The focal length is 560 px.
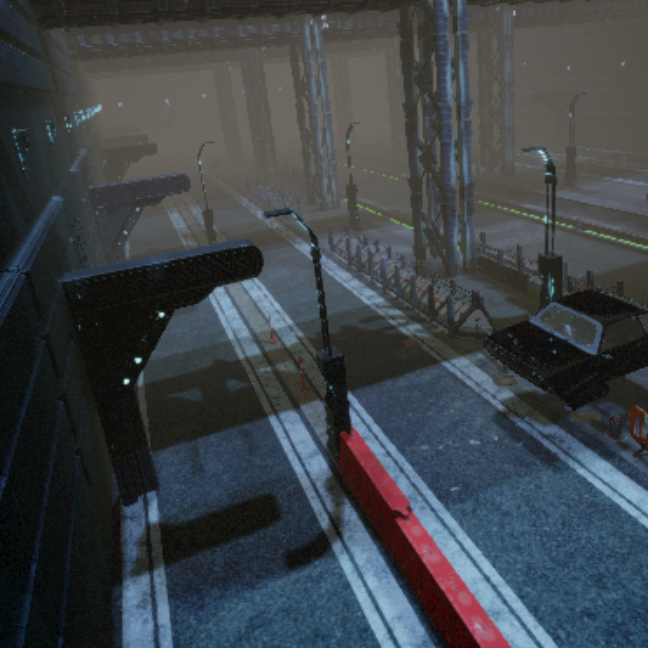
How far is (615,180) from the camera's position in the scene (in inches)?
1334

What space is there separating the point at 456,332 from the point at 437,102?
8617mm

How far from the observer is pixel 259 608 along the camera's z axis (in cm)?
964

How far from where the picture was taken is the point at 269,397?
50.6 feet

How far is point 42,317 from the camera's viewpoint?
8569 millimetres

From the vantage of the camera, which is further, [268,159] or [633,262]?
[268,159]

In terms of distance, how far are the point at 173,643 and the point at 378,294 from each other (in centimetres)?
1397

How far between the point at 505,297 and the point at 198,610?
13950mm

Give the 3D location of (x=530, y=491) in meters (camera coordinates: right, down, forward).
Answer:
(4.01, 3.17, 11.02)

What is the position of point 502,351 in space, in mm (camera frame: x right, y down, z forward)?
(4097, 572, 12688)

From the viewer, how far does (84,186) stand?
19.7 meters

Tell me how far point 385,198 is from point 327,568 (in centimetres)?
3474

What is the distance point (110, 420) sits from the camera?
11.5m

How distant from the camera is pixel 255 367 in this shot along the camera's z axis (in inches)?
672

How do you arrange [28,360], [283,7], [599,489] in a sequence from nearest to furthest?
[28,360] → [599,489] → [283,7]

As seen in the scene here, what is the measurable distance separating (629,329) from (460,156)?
10268mm

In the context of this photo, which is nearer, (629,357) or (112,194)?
(629,357)

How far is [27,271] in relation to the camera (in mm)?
7772

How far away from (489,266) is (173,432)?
13104mm

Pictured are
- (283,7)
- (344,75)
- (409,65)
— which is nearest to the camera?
(283,7)

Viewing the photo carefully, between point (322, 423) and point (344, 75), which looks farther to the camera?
point (344, 75)

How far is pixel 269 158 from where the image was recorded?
1913 inches

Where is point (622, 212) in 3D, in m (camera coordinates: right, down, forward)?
(15.56, -5.89, 27.60)
